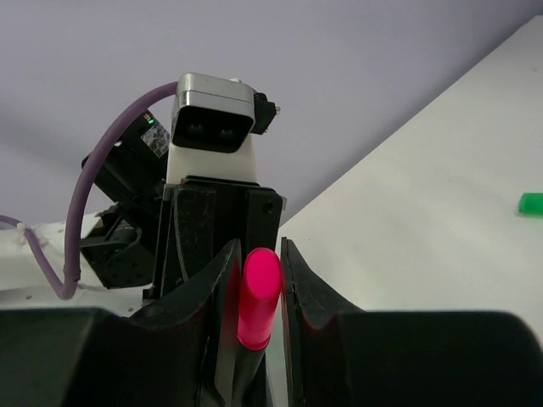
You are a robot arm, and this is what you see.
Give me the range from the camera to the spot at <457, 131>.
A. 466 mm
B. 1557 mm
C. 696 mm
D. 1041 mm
A.
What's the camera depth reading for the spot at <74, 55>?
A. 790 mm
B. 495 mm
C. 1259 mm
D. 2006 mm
B.
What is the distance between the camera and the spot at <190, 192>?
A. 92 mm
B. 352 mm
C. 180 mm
C.
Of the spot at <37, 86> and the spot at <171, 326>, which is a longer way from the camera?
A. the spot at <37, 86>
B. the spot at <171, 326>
A.
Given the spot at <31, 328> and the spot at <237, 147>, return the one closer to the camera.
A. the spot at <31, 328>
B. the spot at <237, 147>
A.
